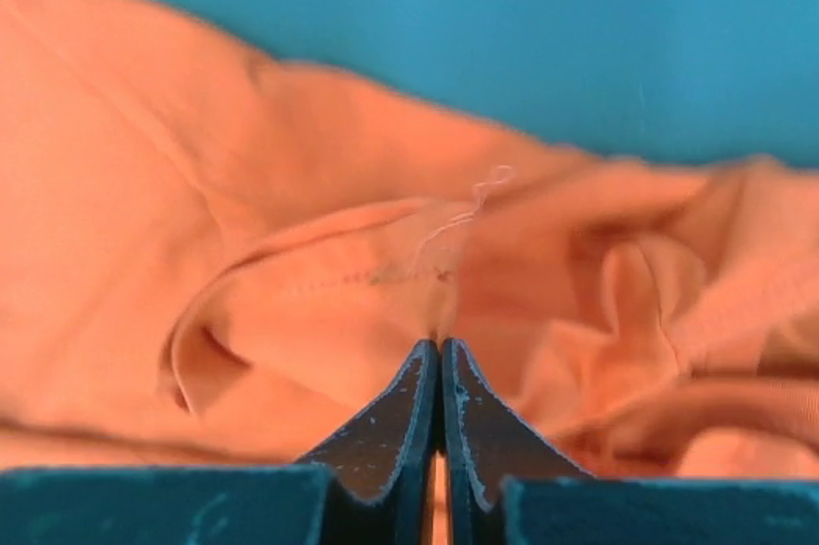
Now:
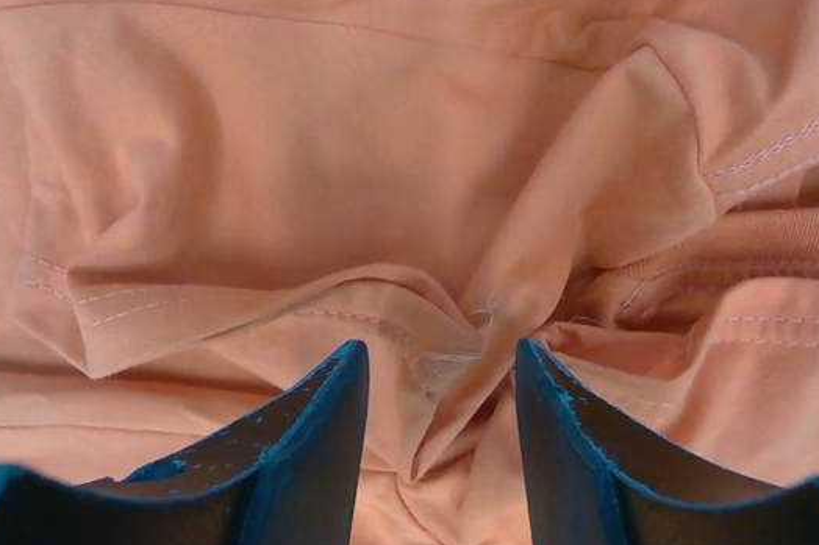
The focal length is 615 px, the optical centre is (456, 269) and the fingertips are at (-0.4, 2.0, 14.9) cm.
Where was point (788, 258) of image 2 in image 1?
[747, 415]
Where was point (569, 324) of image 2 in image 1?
[579, 452]
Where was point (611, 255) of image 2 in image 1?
[609, 402]
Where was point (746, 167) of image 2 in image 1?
[694, 331]
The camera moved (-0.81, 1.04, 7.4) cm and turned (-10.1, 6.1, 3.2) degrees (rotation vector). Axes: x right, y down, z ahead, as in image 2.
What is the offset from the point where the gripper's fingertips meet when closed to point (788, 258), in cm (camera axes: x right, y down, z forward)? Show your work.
Match in image 1: (747, 415)
Lens distortion: small
Corrected for the turn = (747, 415) rotated by (10.1, -6.1, -3.2) degrees = (669, 287)
Shift in x = 669 − 788 = -119 px
Pixels from centre = 669 − 456 = 213 px
Depth = (focal length × move right − pixels from centre × move ahead) / shift = (615 × (-0.81) − 213 × 7.4) / (-119) = (-498.15 − 1576.2) / (-119) = -2074.35 / (-119) = 17.4 cm
Right of the camera ≈ 9.5 cm
Down from the camera ≈ -0.3 cm
From the fingertips = (right, down, depth) − fingertips = (9.5, -0.3, 17.4) − (-0.4, 2.0, 14.9) = (9.9, -2.3, 2.5) cm
Between the fingers? no
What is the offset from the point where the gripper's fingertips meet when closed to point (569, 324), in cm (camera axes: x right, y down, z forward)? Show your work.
Match in image 1: (579, 452)
Lens distortion: small
Corrected for the turn = (579, 452) rotated by (10.1, -6.1, -3.2) degrees = (515, 332)
Shift in x = 515 − 569 = -54 px
Pixels from centre = 515 − 456 = 59 px
Depth = (focal length × move right − pixels from centre × move ahead) / shift = (615 × (-0.81) − 59 × 7.4) / (-54) = (-498.15 − 436.6) / (-54) = -934.75 / (-54) = 17.3 cm
Right of the camera = (x − centre x) × depth / focal length = (569 − 456) × 17.3 / 615 = 3.2 cm
Down from the camera = (y − centre y) × depth / focal length = (324 − 269) × 17.3 / 615 = 1.5 cm
From the fingertips = (right, down, depth) − fingertips = (3.2, 1.5, 17.3) − (-0.4, 2.0, 14.9) = (3.6, -0.5, 2.4) cm
Between the fingers? no
